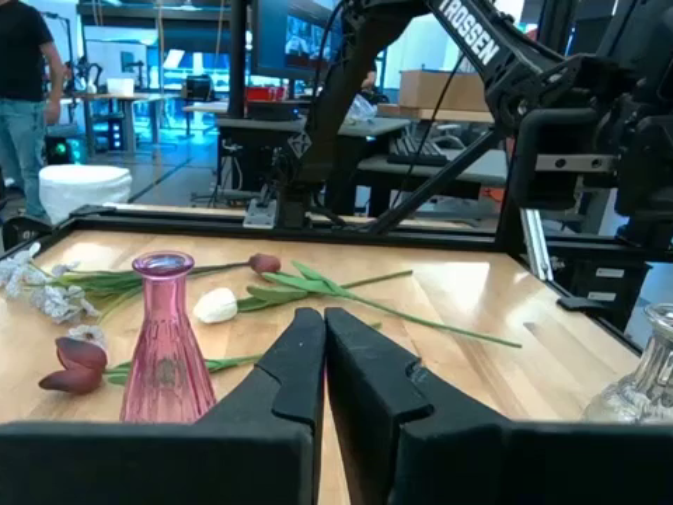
If a background remover erased everything farther away than the nearer of the white tulip at x=215, y=309 and the small vase at x=666, y=393, would the white tulip at x=215, y=309 be erased?
=> yes
Turning the photo 90 degrees so its left edge becomes the bottom, would the small vase at x=666, y=393 be below or above the gripper?
=> above
Which way should the camera turn, left or right, for the small vase at x=666, y=393 to still be visible after whatever is at the centre of the current view has left the frame?
=> right
If the white tulip at x=215, y=309 were slid right in the camera's view with the gripper held still, would the two get closer?
=> yes
If the photo were a map with north at the top, would the small vase at x=666, y=393 be north of the white tulip at x=215, y=309?
=> no
If someone denied that the small vase at x=666, y=393 is farther from the camera than the white tulip at x=215, y=309, would they be right or wrong?
=> right
